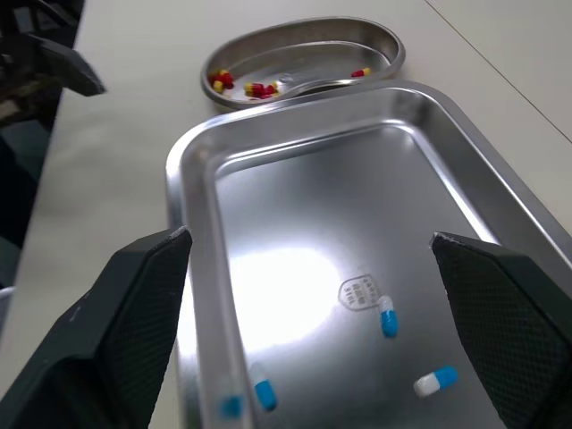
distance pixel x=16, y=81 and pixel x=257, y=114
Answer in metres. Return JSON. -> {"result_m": 0.16}
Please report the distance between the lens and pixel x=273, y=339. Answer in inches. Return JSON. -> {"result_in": 8}
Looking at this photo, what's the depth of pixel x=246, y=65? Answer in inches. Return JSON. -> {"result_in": 13}
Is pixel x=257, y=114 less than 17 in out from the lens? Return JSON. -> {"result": true}
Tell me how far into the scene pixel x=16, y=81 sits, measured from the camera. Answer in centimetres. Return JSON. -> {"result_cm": 23}
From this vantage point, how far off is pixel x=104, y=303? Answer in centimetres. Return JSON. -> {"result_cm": 6}
